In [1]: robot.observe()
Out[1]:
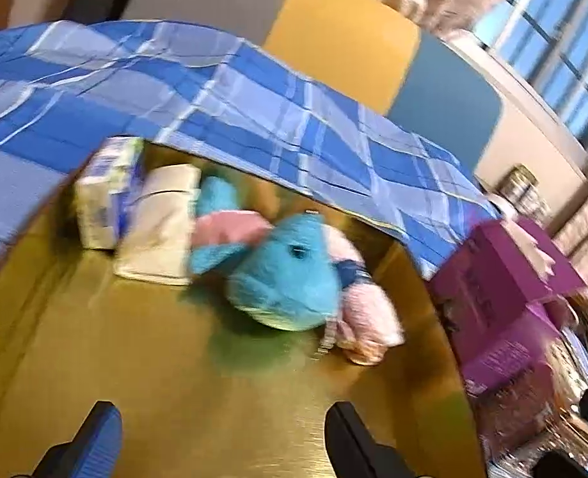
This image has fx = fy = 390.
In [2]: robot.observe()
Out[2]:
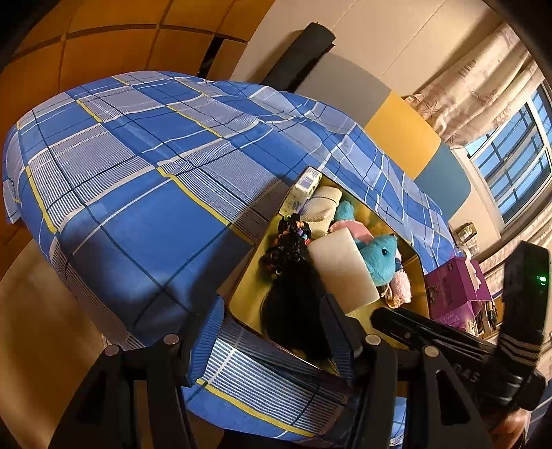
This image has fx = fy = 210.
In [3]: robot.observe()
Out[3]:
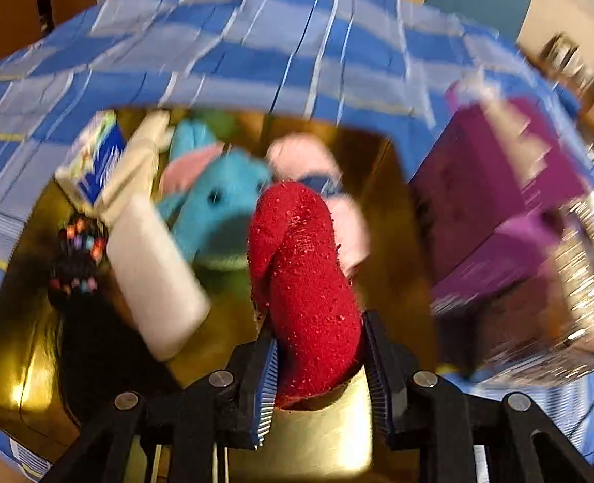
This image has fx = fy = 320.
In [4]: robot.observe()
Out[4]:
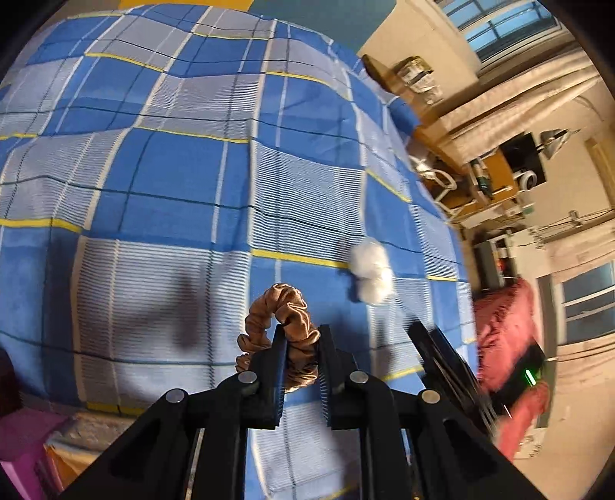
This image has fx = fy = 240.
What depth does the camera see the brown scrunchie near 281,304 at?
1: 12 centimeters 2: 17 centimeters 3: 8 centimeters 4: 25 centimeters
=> 1
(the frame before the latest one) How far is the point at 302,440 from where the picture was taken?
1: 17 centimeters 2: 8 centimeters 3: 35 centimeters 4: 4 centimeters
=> 1
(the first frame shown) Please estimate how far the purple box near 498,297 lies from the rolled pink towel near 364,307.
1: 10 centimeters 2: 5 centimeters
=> 1
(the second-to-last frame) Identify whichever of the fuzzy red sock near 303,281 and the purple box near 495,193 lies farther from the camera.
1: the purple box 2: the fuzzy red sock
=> 1
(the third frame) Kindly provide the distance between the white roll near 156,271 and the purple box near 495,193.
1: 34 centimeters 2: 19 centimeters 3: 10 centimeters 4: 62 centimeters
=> 2
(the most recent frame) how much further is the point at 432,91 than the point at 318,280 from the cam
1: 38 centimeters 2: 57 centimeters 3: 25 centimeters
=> 2
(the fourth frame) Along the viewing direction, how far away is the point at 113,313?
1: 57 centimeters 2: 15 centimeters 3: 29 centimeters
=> 2
